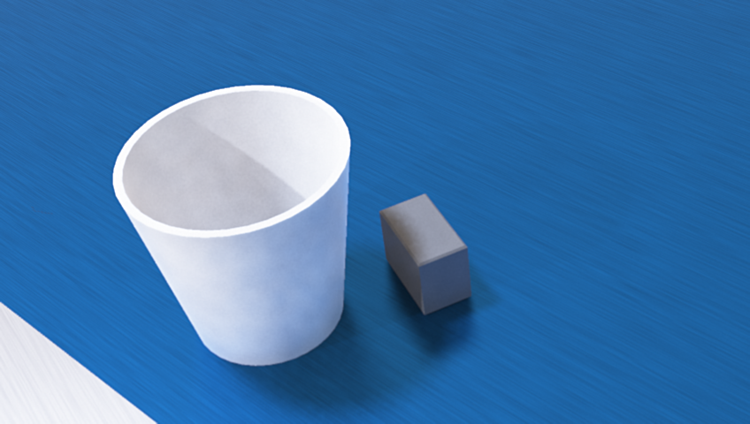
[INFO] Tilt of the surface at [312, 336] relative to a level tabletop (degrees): 81°
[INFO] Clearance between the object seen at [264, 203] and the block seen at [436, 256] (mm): 18mm
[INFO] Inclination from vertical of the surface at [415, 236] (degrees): 90°
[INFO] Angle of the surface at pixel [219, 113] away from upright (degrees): 9°
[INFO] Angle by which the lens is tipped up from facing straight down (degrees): 49°
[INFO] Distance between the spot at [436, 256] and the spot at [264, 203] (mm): 80mm
